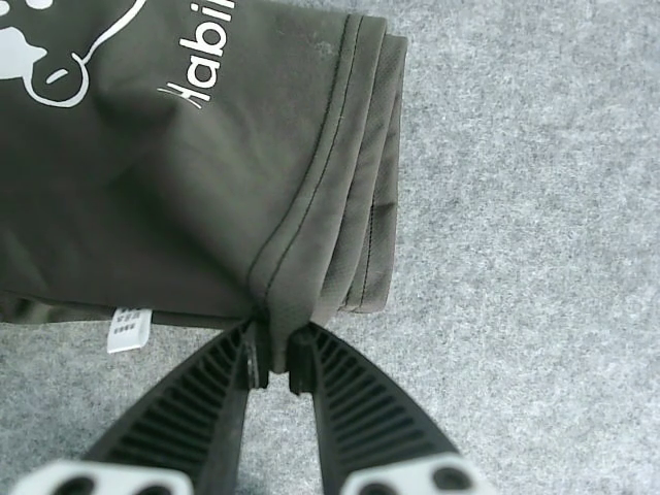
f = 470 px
Prompt: how much further is the spot at pixel 536,416 than the spot at pixel 196,480 from the cam
Report lengths in m. Just the number.
Response: 0.160

Prompt: how far away is the spot at pixel 277,462 from the spot at pixel 259,435
Report lengths in m. Just the number.
Response: 0.016

Prompt: The spot at pixel 259,435 — depth? Report lengths in m. Just the number.
Response: 0.229

